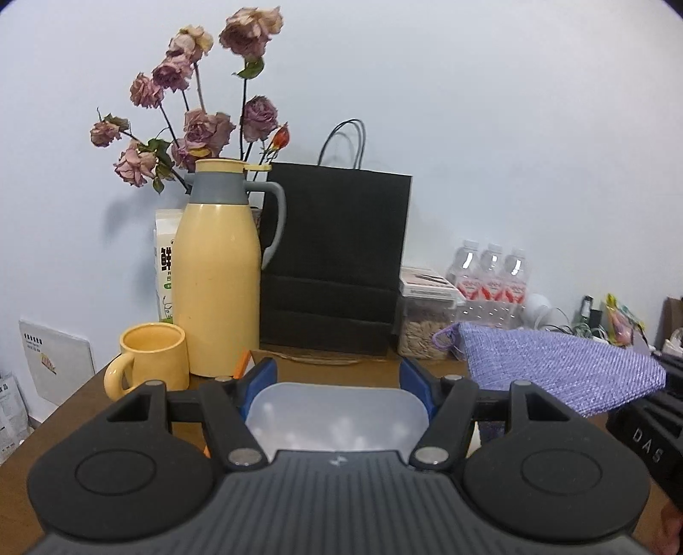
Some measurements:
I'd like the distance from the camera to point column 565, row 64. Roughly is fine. 0.53 m.
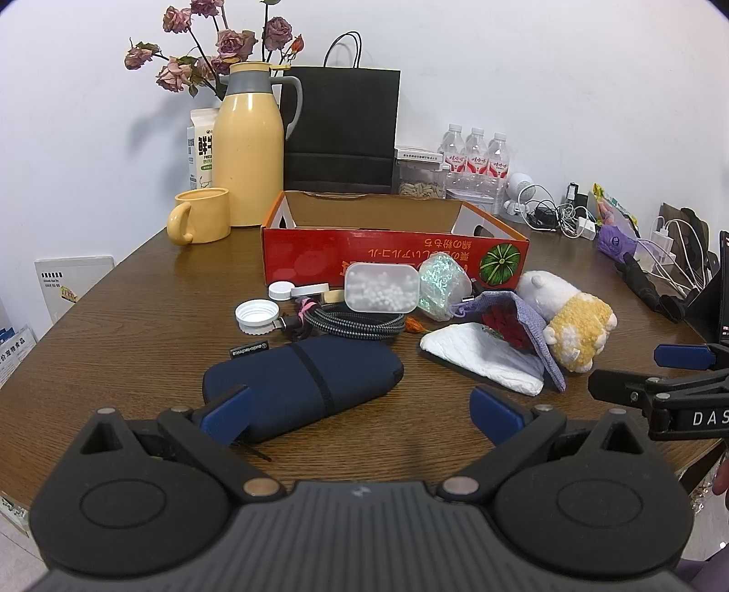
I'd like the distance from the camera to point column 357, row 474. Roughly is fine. 0.19 m.
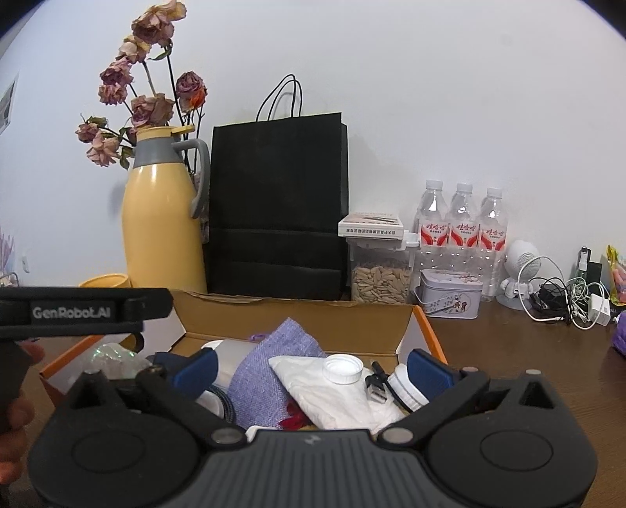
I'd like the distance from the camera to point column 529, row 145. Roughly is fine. 0.44 m.
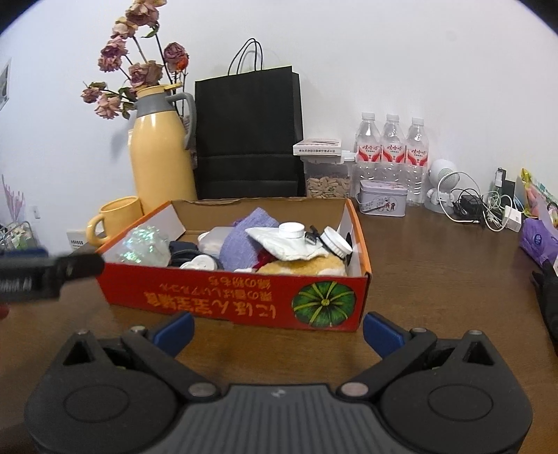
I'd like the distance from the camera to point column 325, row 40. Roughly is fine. 0.48 m.
